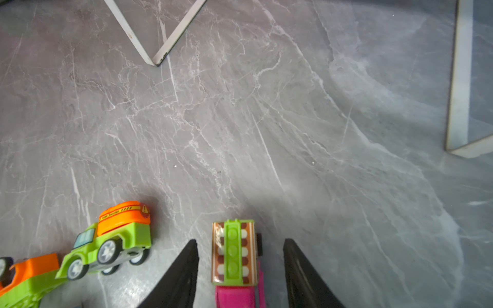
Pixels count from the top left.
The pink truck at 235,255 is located 0.5 cm from the end effector's fingertips.
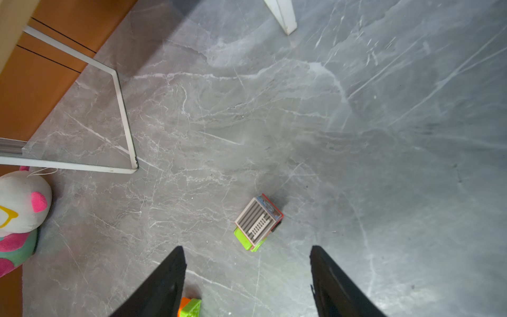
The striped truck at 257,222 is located 5.6 cm from the end effector's fingertips.
